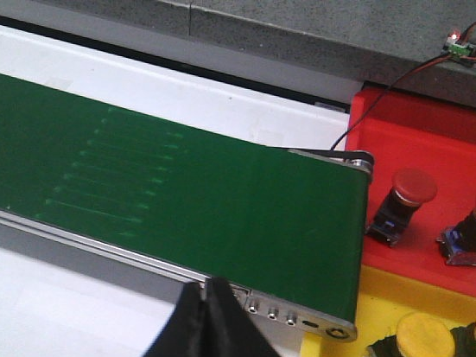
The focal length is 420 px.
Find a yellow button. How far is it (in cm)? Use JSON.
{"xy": [424, 339], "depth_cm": 29.6}
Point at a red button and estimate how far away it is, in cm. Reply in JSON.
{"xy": [415, 185], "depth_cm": 37.6}
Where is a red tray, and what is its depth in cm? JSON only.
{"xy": [430, 136], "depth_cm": 52.3}
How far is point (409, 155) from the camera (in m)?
0.50
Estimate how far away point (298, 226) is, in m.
0.35
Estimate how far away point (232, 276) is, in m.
0.32
